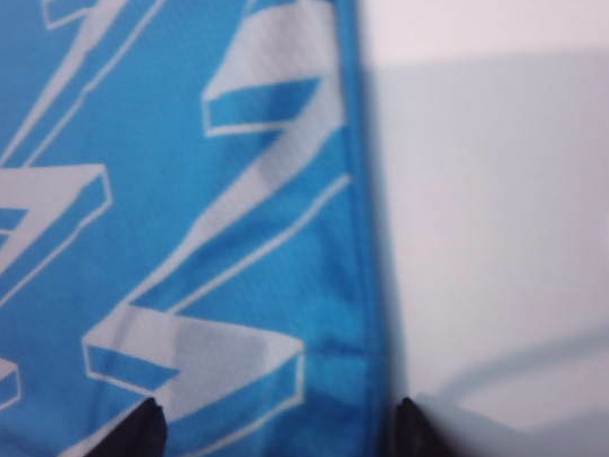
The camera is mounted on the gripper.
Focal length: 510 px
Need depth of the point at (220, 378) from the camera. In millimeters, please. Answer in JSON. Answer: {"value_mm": 136}
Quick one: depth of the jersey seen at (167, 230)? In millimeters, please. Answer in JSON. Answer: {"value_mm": 150}
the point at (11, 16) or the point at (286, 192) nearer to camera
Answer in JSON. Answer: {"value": "point at (286, 192)"}
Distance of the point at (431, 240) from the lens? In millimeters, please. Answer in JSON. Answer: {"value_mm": 104}
